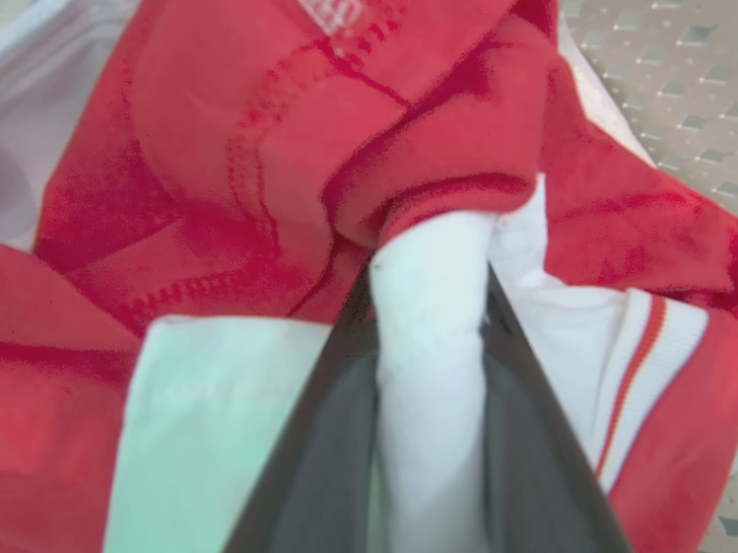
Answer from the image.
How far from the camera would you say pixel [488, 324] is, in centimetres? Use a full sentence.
Measured from the camera, pixel [488, 324] is 7.8 cm away.
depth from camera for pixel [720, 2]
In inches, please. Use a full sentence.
Pixel [720, 2] appears at a camera distance of 4.2 in.
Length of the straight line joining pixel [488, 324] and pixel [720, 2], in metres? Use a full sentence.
From pixel [488, 324] to pixel [720, 2] it is 0.105 m.
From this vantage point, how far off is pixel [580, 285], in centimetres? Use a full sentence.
Looking through the camera, pixel [580, 285] is about 10.9 cm away.
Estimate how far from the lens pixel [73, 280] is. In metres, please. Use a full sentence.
Relative to the camera, pixel [73, 280] sits at a depth of 0.111 m.
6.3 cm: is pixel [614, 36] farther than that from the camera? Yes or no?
yes
